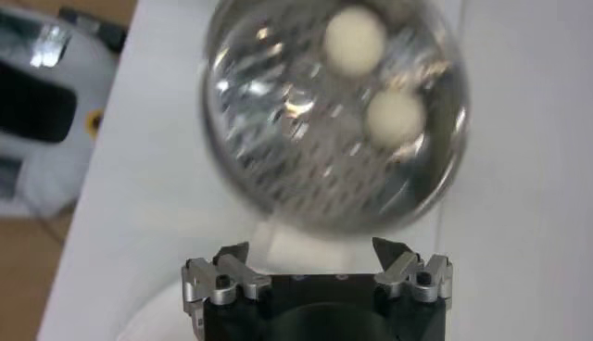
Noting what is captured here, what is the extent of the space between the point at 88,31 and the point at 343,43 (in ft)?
3.623

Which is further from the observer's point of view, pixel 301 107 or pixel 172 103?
pixel 172 103

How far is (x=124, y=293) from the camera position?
0.418m

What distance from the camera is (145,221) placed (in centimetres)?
43.6

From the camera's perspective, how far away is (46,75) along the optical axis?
0.888 meters

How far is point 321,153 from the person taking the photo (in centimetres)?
36.4

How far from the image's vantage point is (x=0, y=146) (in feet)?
2.675

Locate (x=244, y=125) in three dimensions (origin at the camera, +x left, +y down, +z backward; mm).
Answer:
(60, -56, -338)

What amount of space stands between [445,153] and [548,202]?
1.255 ft

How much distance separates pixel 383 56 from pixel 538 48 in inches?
17.69

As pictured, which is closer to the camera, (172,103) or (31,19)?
(172,103)

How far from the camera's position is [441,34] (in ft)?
1.182

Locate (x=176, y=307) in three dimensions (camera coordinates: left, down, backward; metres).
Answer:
(0.171, 0.183, -0.425)

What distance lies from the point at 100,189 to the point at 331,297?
40.4 centimetres

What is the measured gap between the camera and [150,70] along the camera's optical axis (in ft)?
1.507

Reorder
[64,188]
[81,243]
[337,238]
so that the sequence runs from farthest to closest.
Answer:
[64,188]
[81,243]
[337,238]

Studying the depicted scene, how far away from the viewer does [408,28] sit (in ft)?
1.230

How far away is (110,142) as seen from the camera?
43.4 cm

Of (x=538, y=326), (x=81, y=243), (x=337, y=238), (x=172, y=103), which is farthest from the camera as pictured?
(x=538, y=326)

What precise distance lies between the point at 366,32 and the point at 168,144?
1.035 feet

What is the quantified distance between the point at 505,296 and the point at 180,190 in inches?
23.21

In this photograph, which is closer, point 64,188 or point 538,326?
point 538,326

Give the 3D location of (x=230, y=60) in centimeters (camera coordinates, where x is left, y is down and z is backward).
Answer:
(7.7, -12.9, -34.1)
